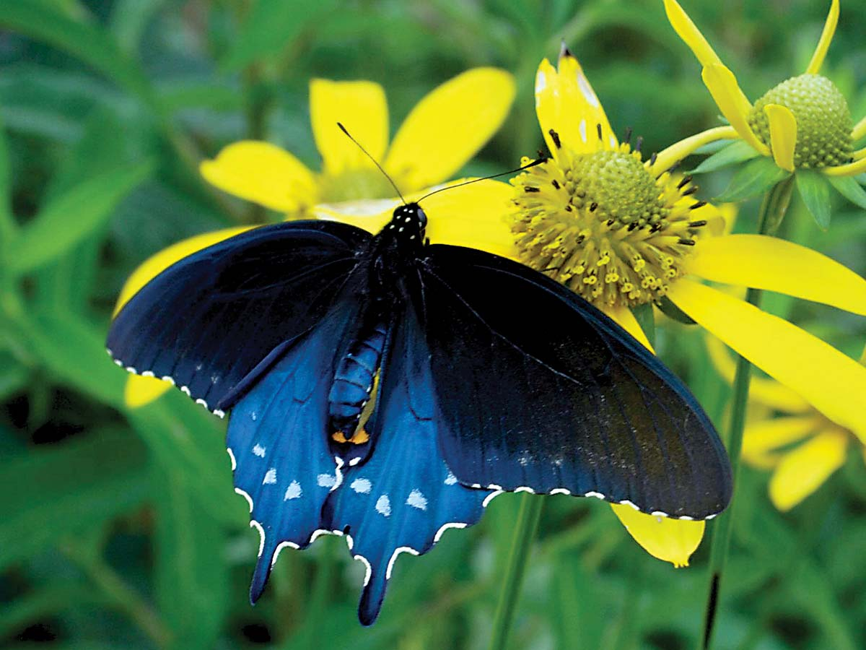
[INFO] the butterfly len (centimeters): 7.9
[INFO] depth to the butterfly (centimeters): 18.5
